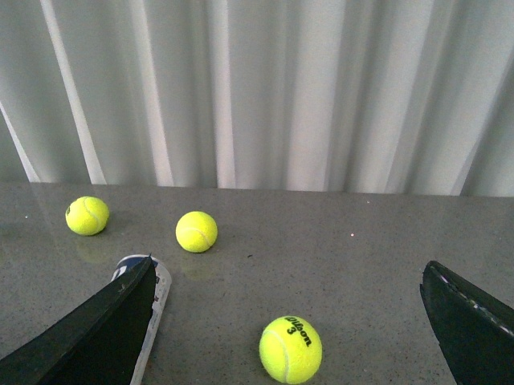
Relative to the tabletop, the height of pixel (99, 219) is 1.3 inches.
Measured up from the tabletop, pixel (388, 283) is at 0.0 inches.
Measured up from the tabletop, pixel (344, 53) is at 11.5 inches.
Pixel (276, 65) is 10.5 inches above the tabletop.
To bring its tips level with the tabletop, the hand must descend 11.1 inches.
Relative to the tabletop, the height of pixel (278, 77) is 9.6 inches.
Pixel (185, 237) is 1.5 inches above the tabletop.
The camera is 13.8 inches above the tabletop.
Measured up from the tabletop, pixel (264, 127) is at 5.5 inches.
